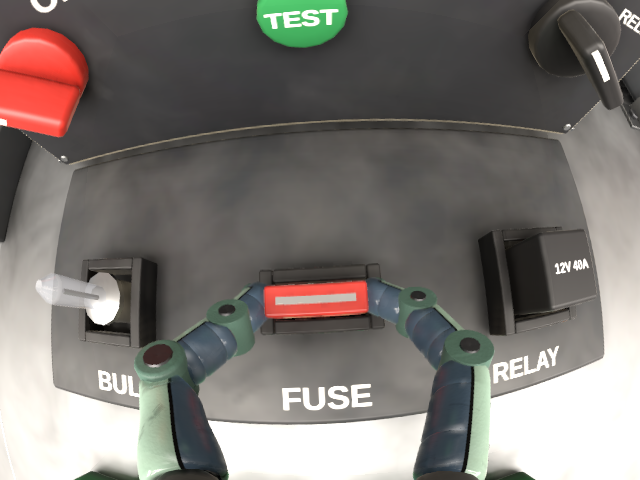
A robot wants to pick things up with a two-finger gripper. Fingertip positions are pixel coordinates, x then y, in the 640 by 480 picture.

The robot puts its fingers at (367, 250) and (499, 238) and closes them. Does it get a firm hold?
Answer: No

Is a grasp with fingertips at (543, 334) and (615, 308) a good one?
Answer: No

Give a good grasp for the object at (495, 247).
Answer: [[519, 211], [534, 351]]

